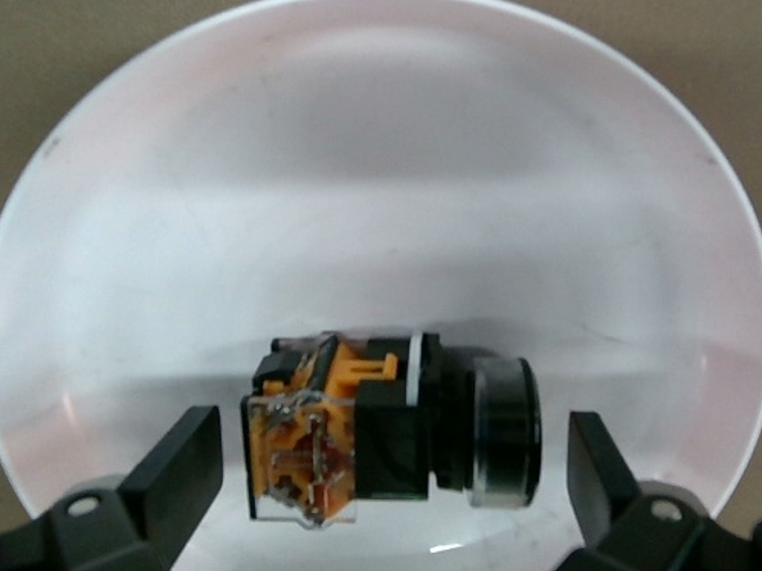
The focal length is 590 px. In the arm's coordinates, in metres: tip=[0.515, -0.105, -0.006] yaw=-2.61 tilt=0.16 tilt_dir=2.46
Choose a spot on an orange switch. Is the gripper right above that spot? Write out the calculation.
Orange switch: pixel (390, 431)
Going straight down, the gripper lands at: (400, 425)
Offset right in the picture ≈ -0.002 m
Offset up in the picture ≈ 0.020 m
Picture right, in the arm's axes = (cos(yaw), sin(yaw)) = (cos(-2.61), sin(-2.61)) = (-0.862, -0.507)
Picture up, in the arm's axes = (-sin(yaw), cos(yaw)) = (0.507, -0.862)
Move = offset right × picture right + offset up × picture up = -0.002 × (-0.862, -0.507) + 0.020 × (0.507, -0.862) = (0.012, -0.016) m
Target = tip + move = (0.515, -0.105) + (0.012, -0.016) = (0.527, -0.121) m
Length of the move = √(0.012² + (-0.016)²) = 0.02000 m
Lined up (within 0.02 m)? 0.02000 ≥ 0.02, so no
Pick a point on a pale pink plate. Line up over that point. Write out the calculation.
Pale pink plate: pixel (376, 179)
Going straight down, the gripper lands at: (400, 425)
Offset right in the picture ≈ -0.004 m
Offset up in the picture ≈ 0.071 m
Picture right, in the arm's axes = (cos(yaw), sin(yaw)) = (cos(-2.61), sin(-2.61)) = (-0.862, -0.507)
Picture up, in the arm's axes = (-sin(yaw), cos(yaw)) = (0.507, -0.862)
Move = offset right × picture right + offset up × picture up = -0.004 × (-0.862, -0.507) + 0.071 × (0.507, -0.862) = (0.039, -0.059) m
Target = tip + move = (0.515, -0.105) + (0.039, -0.059) = (0.554, -0.164) m
Length of the move = √(0.039² + (-0.059)²) = 0.071 m
Lined up before the move (within 0.02 m)? 0.071 ≥ 0.02, so no
